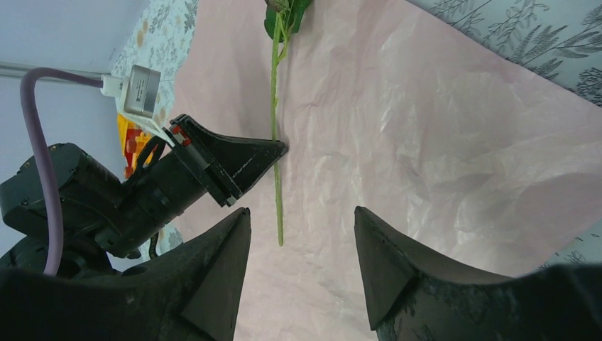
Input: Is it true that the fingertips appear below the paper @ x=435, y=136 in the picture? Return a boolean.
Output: True
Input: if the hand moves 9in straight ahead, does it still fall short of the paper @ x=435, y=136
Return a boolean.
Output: False
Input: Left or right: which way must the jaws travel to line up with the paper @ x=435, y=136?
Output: right
